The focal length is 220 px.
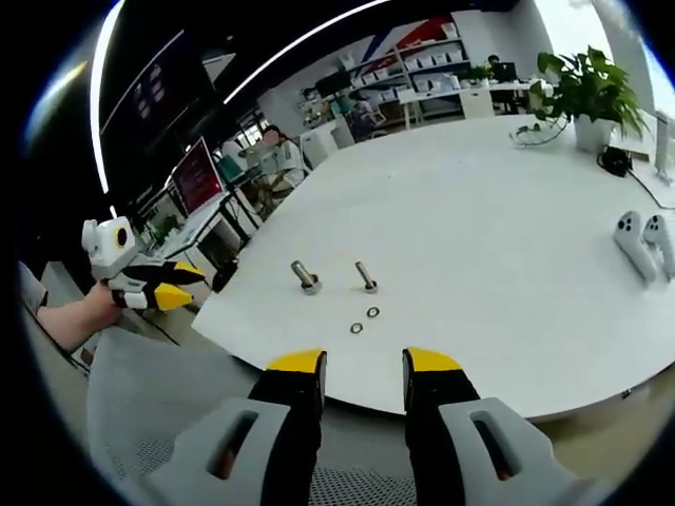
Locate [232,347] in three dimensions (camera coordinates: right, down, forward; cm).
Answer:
(-24.4, 19.1, 37.7)

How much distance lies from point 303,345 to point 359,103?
4.730m

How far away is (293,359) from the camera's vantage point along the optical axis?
0.303 feet

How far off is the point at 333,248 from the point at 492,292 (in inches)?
12.96

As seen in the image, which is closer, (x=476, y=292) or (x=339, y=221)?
(x=476, y=292)

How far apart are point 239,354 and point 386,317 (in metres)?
0.287

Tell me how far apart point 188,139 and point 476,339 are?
5.537 metres

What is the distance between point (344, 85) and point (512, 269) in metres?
3.964

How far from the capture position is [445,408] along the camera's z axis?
56mm

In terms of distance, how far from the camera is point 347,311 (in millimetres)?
338

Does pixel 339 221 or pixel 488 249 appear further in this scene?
pixel 339 221

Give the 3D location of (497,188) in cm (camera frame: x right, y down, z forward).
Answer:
(31.7, -14.4, 40.0)

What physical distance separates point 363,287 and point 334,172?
70.5 centimetres

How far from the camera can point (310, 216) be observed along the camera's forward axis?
26.15 inches

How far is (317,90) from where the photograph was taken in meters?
3.119

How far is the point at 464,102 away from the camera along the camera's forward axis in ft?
6.434

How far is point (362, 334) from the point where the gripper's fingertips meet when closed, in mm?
178

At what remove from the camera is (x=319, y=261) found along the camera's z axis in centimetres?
47.0

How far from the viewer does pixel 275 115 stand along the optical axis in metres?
4.539

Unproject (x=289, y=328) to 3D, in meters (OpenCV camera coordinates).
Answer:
(-0.109, 0.129, 0.360)

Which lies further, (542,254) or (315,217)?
(315,217)

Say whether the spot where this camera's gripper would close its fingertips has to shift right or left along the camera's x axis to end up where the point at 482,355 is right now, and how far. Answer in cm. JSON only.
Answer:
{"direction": "right", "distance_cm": 13.5}

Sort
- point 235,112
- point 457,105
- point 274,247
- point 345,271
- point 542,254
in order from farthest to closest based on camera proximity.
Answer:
point 235,112 → point 457,105 → point 274,247 → point 345,271 → point 542,254

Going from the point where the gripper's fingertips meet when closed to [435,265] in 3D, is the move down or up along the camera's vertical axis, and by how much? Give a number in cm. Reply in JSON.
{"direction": "up", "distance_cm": 3.7}

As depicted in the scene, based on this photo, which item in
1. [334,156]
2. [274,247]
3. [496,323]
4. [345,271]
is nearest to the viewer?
[496,323]

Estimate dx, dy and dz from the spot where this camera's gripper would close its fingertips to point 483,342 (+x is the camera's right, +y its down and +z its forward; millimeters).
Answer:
(141, 48, 85)

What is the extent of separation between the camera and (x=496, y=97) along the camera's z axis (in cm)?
226.7
